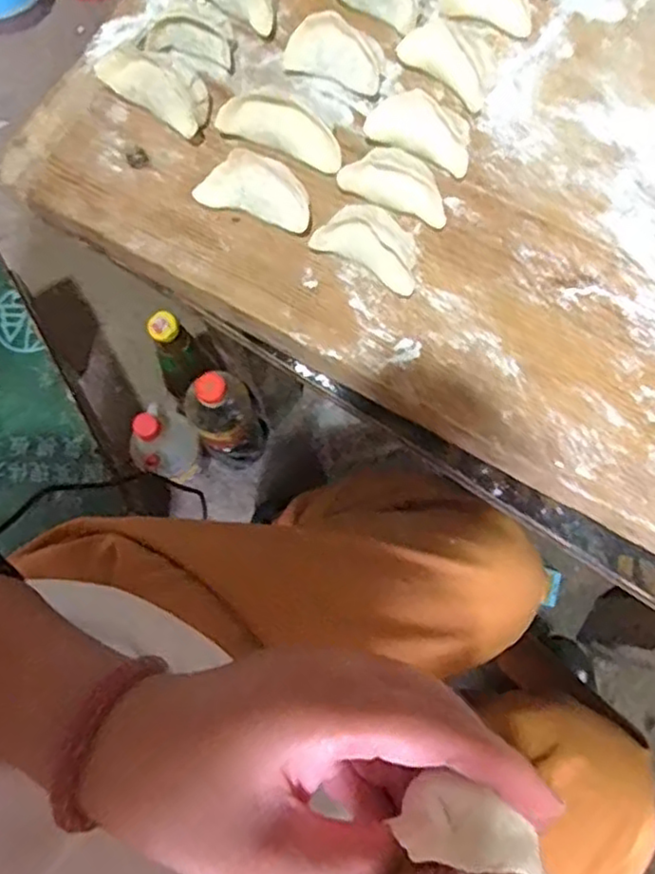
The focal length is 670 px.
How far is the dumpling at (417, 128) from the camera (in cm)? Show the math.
Opposite edges: (365, 118), (468, 163)
Actual size ≈ 6.8 cm
Size in the image = √((468 − 365)² + (163 − 118)²) = 112 px
Distance from the camera = focal length × actual size ÷ size in the image = 670 × 6.8 ÷ 112 = 40.7 cm
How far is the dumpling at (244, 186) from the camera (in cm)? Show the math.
Opposite edges: (194, 188), (310, 224)
Actual size ≈ 7.3 cm
Size in the image = √((310 − 194)² + (224 − 188)²) = 121 px
Distance from the camera = focal length × actual size ÷ size in the image = 670 × 7.3 ÷ 121 = 40.4 cm
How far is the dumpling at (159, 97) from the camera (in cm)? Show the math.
Opposite edges: (102, 57), (206, 123)
Actual size ≈ 7.7 cm
Size in the image = √((206 − 102)² + (123 − 57)²) = 123 px
Distance from the camera = focal length × actual size ÷ size in the image = 670 × 7.7 ÷ 123 = 41.9 cm
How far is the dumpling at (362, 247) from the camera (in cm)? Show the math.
Opposite edges: (311, 234), (415, 288)
Actual size ≈ 6.9 cm
Size in the image = √((415 − 311)² + (288 − 234)²) = 117 px
Distance from the camera = focal length × actual size ÷ size in the image = 670 × 6.9 ÷ 117 = 39.5 cm
